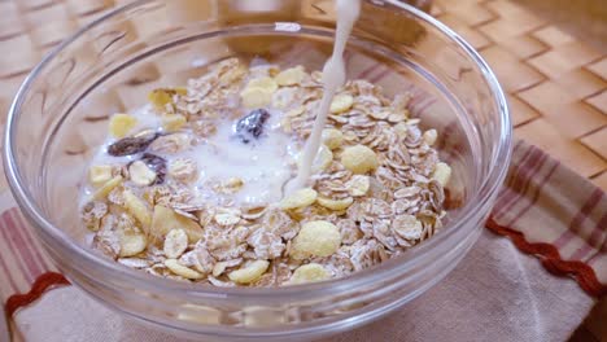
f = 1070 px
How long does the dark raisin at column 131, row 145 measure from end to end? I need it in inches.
Estimated 0.6 inches.
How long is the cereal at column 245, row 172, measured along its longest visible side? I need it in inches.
Best guess, 4.3 inches.
